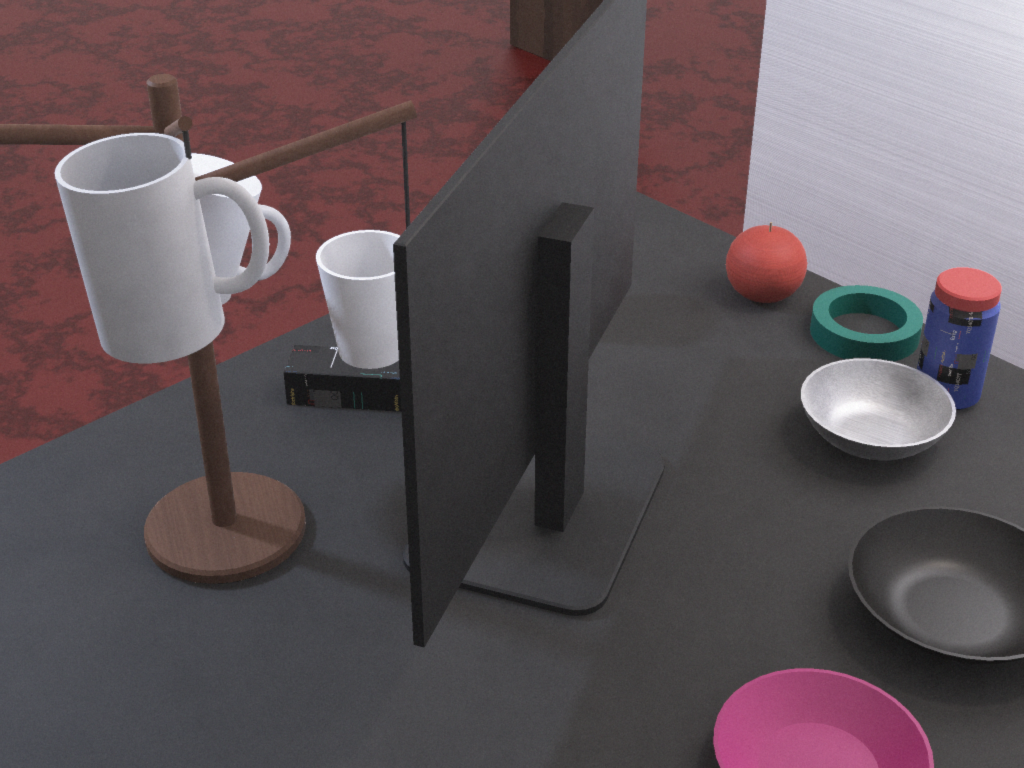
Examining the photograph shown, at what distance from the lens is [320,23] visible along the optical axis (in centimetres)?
414.4

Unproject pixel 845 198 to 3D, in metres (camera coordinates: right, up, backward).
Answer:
(0.416, 0.231, -1.843)

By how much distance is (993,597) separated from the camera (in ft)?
3.77

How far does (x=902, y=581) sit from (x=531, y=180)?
442mm

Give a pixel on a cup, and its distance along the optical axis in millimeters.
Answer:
(361, 298), 1082 millimeters

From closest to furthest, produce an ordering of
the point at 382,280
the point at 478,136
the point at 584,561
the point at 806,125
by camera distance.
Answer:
the point at 382,280 → the point at 584,561 → the point at 806,125 → the point at 478,136

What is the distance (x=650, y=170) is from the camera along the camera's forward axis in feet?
11.16

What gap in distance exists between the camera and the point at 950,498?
1255 millimetres

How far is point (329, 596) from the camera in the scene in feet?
3.79

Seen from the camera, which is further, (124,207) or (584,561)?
(584,561)

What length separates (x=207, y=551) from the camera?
3.864 ft

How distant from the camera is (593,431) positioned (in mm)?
1333

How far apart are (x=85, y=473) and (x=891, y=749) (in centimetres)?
70.6

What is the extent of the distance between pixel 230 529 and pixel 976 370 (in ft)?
2.21

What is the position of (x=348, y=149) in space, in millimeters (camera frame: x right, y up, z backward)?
(-386, 554, -3489)

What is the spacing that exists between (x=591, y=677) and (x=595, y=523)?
0.16m

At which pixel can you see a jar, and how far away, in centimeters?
(960,332), 130.5 centimeters

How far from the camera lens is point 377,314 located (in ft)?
3.59

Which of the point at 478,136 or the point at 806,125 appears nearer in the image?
the point at 806,125
